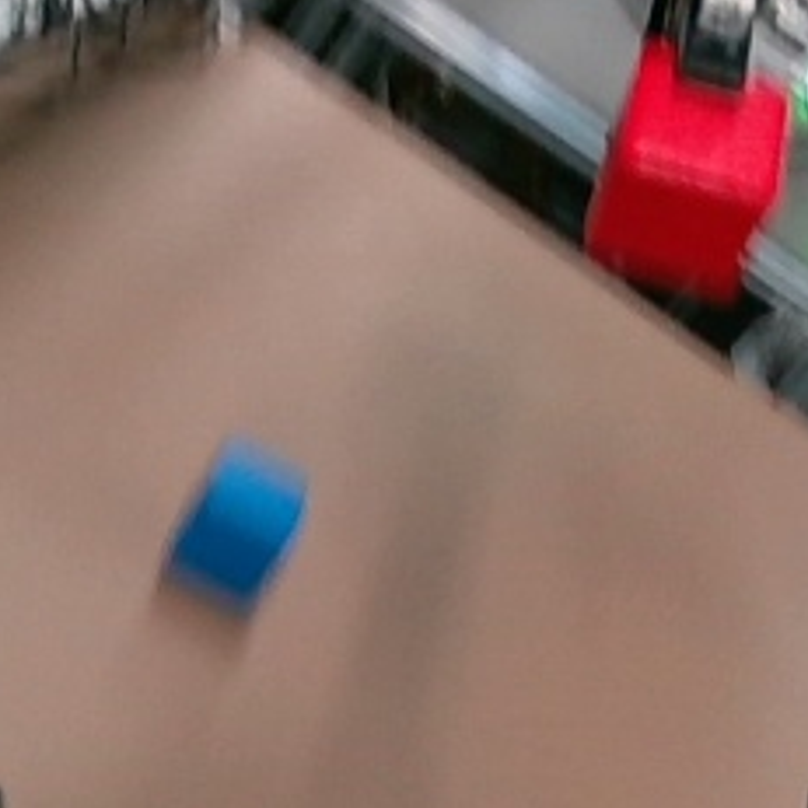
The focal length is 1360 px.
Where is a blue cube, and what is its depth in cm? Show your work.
Pixel: (239, 522)
Endpoints: (200, 601), (277, 460)
Size in pixels = √((277 - 200)² + (601 - 460)²) = 161 px
Real size ≈ 7.9 cm
Depth = focal length · real size / size in pixels = 1360 · 7.9 / 161 = 66.7 cm
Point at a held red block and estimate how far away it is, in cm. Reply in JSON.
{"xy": [690, 173], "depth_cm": 34.4}
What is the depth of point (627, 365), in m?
1.261
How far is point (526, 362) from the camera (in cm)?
113.0
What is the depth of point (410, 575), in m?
0.781
